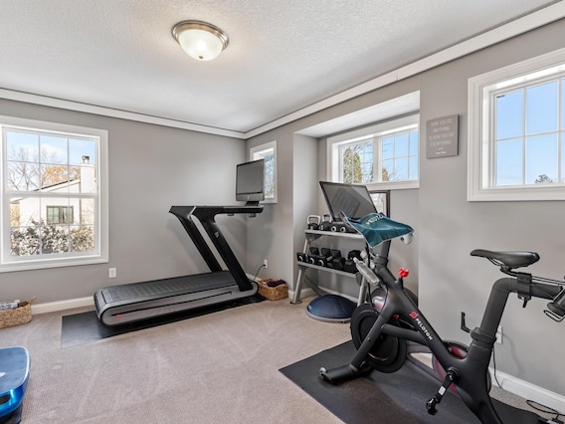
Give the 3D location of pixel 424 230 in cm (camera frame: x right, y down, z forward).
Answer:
(127, 16, 259)

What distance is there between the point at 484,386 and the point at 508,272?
66cm

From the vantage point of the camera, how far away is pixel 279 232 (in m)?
4.50

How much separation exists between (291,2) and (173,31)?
0.93 meters

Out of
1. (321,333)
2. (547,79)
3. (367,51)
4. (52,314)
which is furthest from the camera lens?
(52,314)

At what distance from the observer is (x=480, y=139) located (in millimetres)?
2245

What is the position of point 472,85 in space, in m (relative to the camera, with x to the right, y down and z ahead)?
(1.50, -1.00, 2.27)

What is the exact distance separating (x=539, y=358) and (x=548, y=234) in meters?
0.85

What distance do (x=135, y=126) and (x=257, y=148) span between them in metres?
1.85

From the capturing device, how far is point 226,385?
85.8 inches

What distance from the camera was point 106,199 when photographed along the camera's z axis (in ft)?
13.3

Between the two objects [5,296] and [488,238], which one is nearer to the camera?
[488,238]

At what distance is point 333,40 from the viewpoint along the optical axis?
234cm

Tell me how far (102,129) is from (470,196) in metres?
4.38

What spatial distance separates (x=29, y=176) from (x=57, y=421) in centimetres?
306

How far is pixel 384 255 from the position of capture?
7.16 ft

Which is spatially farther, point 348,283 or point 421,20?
point 348,283

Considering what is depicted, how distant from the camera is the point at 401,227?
6.89 feet

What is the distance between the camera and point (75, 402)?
200 cm

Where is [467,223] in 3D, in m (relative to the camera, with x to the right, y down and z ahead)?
(1.48, 0.09, 2.32)

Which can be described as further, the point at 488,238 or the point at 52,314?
the point at 52,314

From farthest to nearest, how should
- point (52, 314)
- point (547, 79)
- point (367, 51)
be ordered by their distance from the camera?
point (52, 314) → point (367, 51) → point (547, 79)

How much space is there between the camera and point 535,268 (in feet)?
6.55
